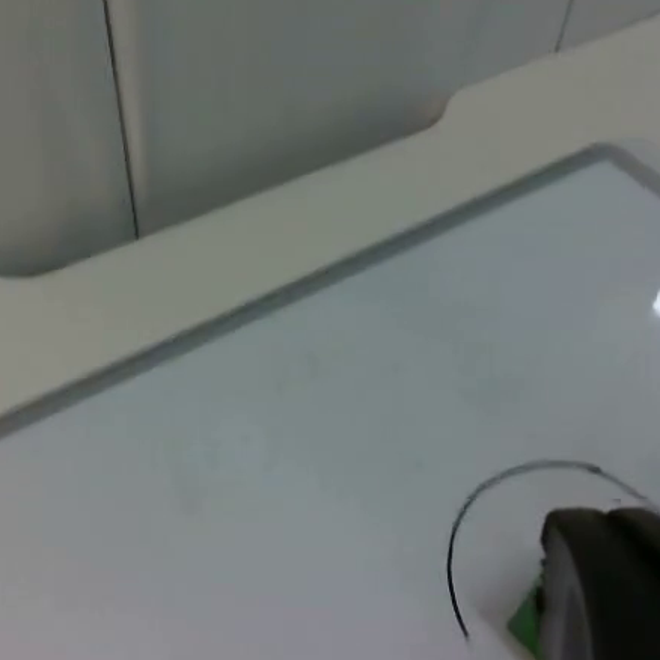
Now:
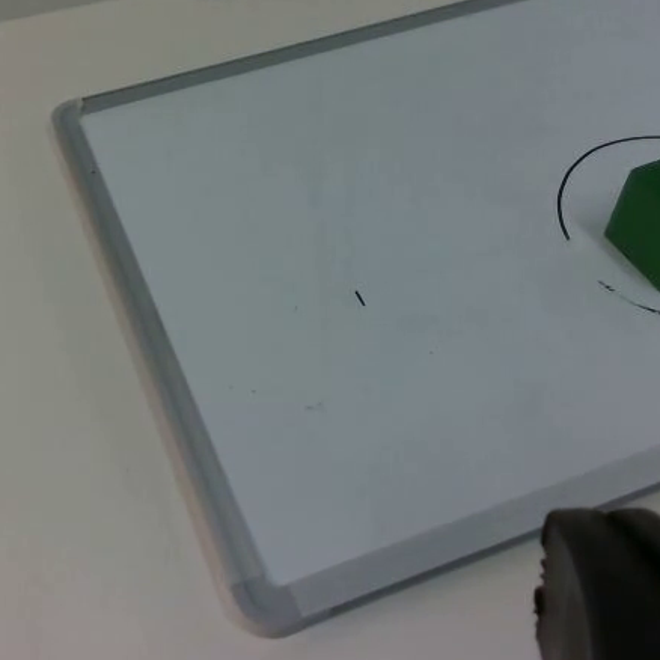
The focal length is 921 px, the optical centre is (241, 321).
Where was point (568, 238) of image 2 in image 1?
[466, 632]
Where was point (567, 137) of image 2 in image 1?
[444, 469]
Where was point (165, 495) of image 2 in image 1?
out of view
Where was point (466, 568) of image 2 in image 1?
out of view
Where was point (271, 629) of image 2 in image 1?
out of view
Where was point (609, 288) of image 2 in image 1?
out of view
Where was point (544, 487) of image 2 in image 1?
out of view
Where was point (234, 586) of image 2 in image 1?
out of view
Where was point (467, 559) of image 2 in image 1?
out of view
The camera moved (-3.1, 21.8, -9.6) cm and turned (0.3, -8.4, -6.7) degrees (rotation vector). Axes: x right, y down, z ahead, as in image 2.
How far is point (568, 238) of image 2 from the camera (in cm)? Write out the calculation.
Match in image 1: (466, 632)
Lens distortion: small
With the camera's turn undone = (466, 632) rotated by (-0.3, 8.4, 6.7) degrees = (575, 685)
Disparity in y = 685 − 238 = 447 px
Pixels from centre = 685 − 321 = 364 px
Depth = (focal length × move down − pixels from centre × move ahead) / disparity = (921 × 21.8 − 364 × (-9.6)) / 447 = (20077.8 − (-3494.4)) / 447 = 23572.2 / 447 = 52.7 cm
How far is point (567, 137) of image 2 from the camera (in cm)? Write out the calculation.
Match in image 1: (444, 469)
Lens distortion: small
With the camera's turn undone = (444, 469) rotated by (-0.3, 8.4, 6.7) degrees = (571, 512)
Disparity in y = 512 − 137 = 375 px
Pixels from centre = 512 − 321 = 191 px
Depth = (focal length × move down − pixels from centre × move ahead) / disparity = (921 × 21.8 − 191 × (-9.6)) / 375 = (20077.8 − (-1833.6)) / 375 = 21911.4 / 375 = 58.4 cm
